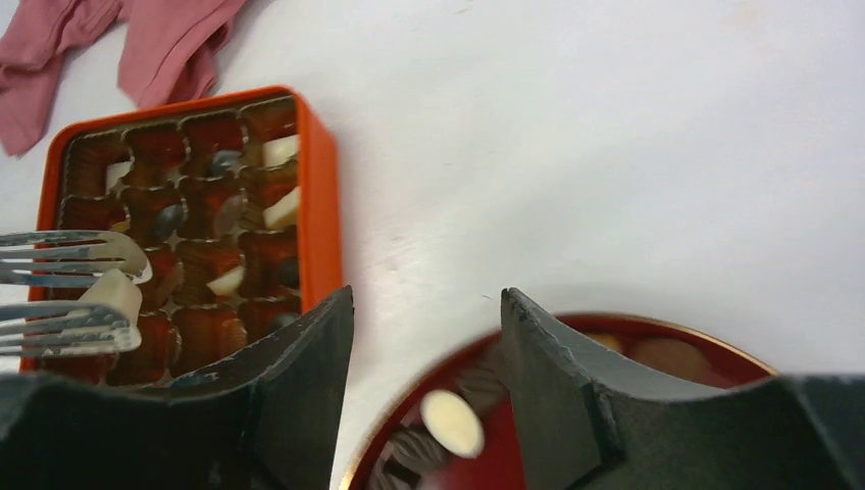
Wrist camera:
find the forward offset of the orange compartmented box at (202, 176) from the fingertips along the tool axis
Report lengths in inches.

5.5 inches.

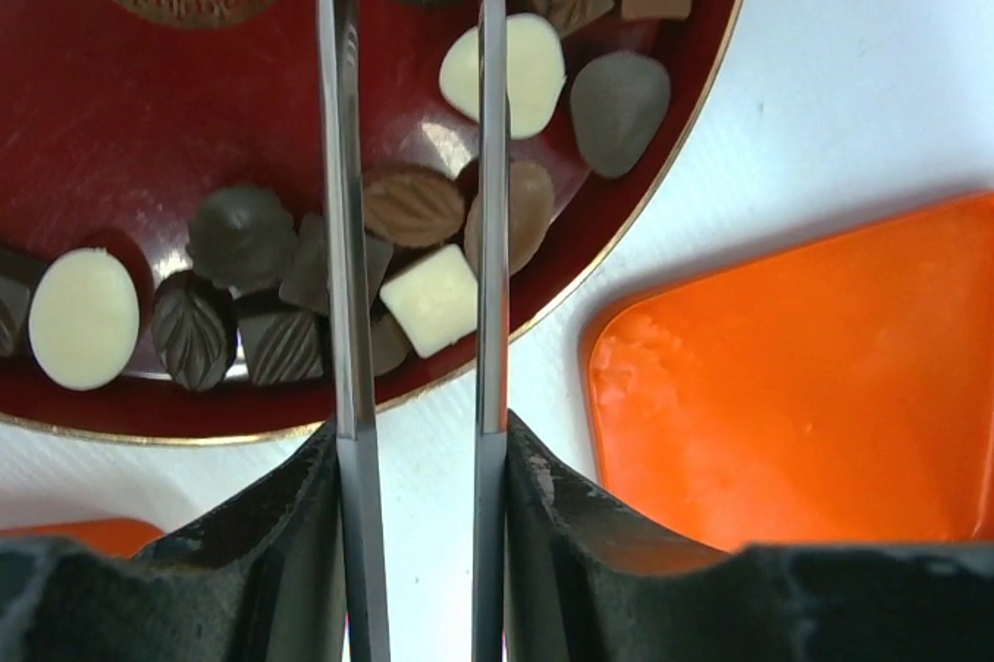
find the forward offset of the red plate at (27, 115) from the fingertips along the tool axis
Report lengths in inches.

3.1 inches.

